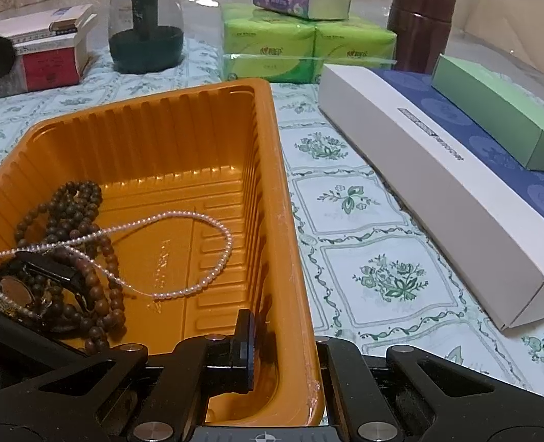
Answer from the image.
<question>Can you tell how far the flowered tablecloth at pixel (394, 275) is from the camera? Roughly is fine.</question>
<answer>Approximately 26 cm.</answer>
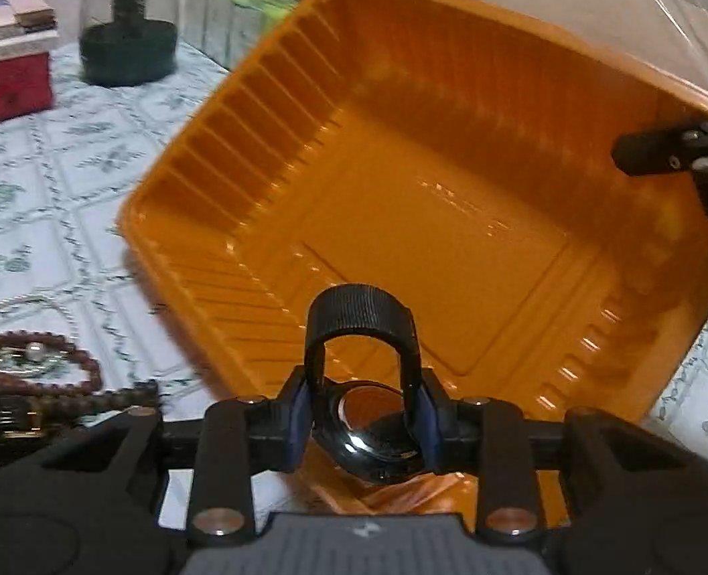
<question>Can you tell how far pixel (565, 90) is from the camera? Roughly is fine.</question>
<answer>Approximately 20 cm.</answer>
